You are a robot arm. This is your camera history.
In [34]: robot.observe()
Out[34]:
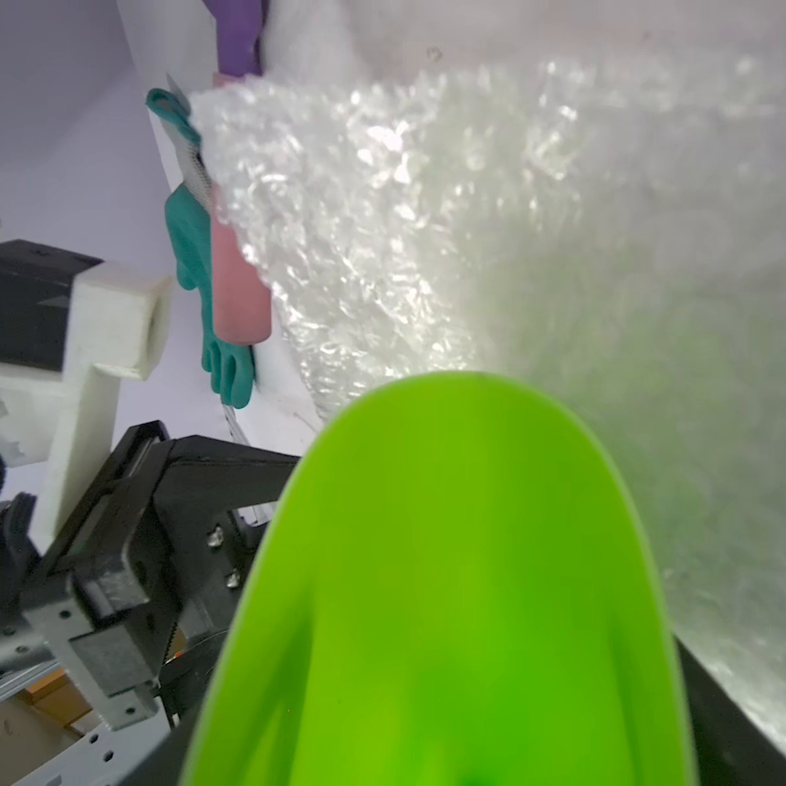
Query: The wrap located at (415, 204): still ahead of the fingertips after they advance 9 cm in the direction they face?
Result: nope
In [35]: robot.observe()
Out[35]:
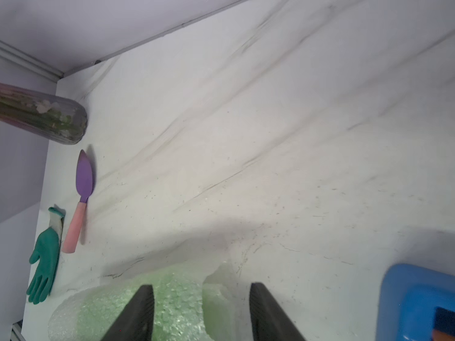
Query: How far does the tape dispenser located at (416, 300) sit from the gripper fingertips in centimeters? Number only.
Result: 16.7
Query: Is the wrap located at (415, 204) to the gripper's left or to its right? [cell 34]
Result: left
